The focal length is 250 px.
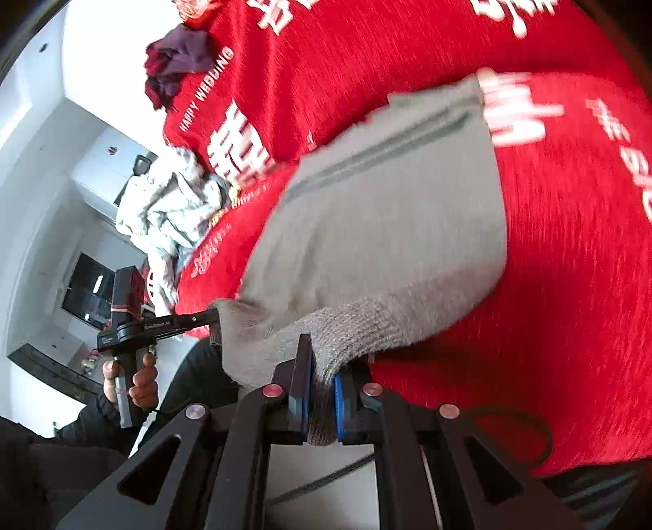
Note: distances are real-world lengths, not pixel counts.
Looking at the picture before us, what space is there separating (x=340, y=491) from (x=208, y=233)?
901 mm

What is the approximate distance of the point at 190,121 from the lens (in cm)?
72.0

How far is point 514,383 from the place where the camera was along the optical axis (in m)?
0.10

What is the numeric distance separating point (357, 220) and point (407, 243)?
0.255ft

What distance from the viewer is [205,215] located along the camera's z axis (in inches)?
33.95

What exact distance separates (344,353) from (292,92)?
60.2 centimetres

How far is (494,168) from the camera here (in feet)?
0.53

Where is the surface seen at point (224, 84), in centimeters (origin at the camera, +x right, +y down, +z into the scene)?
(-28.5, -56.7, 53.5)

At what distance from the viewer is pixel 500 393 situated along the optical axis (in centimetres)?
10.9

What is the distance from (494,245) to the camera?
139mm

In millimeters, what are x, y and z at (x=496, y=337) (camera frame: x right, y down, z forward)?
(104, 35, 121)

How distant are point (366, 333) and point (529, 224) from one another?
132mm

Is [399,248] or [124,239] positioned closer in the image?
[399,248]

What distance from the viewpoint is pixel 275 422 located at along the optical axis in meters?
0.07

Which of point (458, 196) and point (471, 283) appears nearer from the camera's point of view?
point (471, 283)

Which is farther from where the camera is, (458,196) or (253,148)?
(253,148)

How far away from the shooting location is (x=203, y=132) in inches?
29.30

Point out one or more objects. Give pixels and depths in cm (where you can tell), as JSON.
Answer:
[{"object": "red cloth", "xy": [571, 285]}, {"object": "garment", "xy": [391, 212], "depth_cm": 23.4}]
